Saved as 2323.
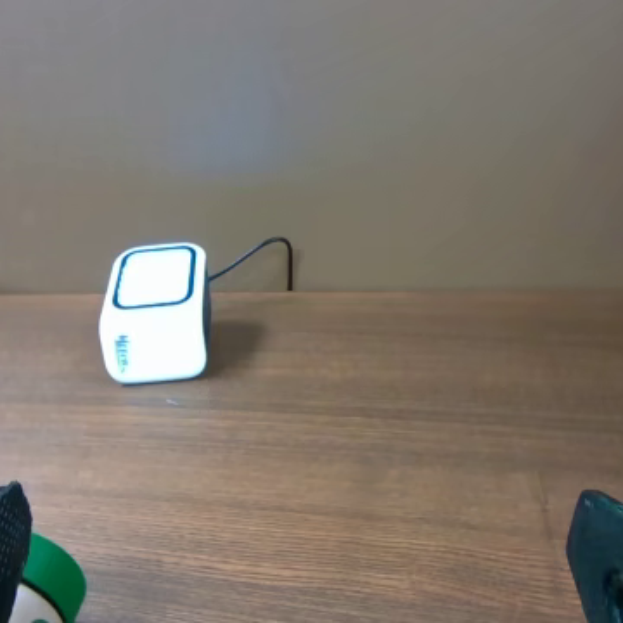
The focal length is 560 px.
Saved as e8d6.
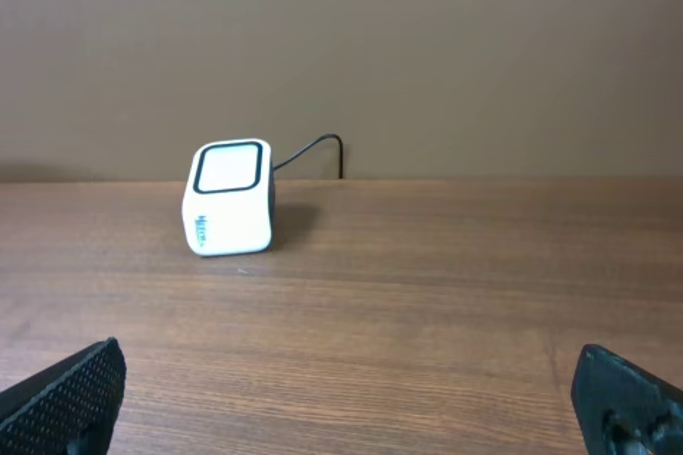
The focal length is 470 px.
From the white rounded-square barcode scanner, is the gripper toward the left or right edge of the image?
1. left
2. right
2
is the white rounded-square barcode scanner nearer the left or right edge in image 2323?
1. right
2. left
2
